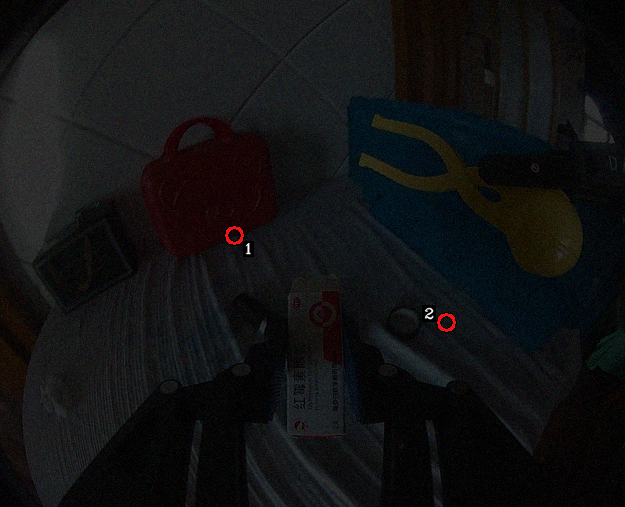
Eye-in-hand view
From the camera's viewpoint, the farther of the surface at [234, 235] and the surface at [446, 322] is the surface at [234, 235].
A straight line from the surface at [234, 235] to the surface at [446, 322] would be 48.4 cm long.
